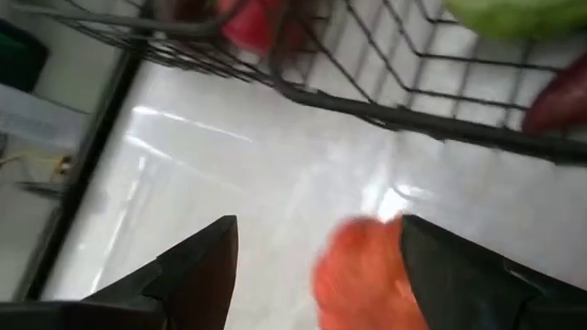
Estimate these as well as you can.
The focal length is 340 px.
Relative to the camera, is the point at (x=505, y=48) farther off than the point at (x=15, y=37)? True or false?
false
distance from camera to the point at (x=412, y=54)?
9.3in
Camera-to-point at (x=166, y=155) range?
12.5in
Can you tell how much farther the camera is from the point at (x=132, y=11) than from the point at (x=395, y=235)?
8.9in
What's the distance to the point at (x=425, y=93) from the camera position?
8.9in
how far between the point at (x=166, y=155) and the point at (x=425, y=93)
8.9in
